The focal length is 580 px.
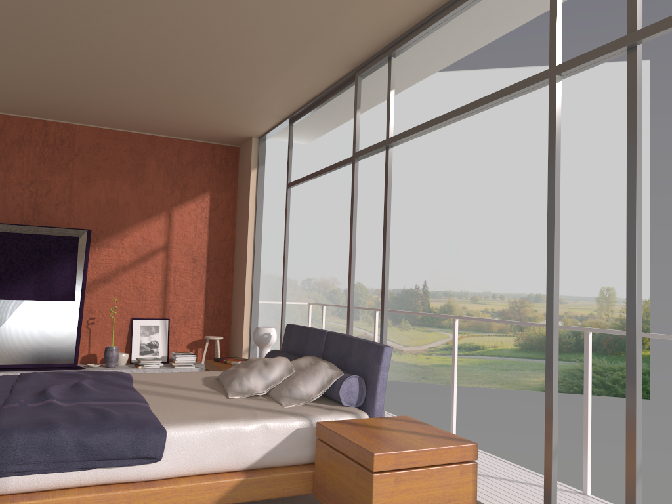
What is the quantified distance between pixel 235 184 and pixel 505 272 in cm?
1701

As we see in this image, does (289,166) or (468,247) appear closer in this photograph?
(289,166)

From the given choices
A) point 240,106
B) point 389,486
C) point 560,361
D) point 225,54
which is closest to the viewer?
point 389,486

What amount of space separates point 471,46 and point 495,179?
19.4 meters

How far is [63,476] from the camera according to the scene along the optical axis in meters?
2.64

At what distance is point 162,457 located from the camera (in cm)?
278

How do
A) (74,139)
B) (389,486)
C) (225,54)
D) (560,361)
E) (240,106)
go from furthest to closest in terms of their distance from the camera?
1. (560,361)
2. (74,139)
3. (240,106)
4. (225,54)
5. (389,486)

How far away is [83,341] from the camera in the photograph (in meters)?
6.96

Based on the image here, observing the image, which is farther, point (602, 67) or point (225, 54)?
point (602, 67)

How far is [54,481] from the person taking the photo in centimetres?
262

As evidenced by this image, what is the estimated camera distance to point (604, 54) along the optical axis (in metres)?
2.65

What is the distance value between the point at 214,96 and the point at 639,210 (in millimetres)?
4412

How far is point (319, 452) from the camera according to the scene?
9.89ft

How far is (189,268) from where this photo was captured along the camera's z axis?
753cm

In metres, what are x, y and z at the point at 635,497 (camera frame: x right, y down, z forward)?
(1.25, 1.02, 2.42)

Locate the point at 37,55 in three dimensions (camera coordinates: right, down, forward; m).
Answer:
(-2.53, -1.67, 4.94)

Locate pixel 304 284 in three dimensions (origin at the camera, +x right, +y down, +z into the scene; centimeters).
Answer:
(-133, 138, 2475)

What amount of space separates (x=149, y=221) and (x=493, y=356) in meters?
18.1

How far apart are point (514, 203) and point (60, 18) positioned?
20.7 metres

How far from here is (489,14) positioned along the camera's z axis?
155 inches

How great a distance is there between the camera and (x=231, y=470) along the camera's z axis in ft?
9.78

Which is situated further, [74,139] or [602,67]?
[602,67]

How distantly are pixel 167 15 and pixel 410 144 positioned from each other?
810 inches
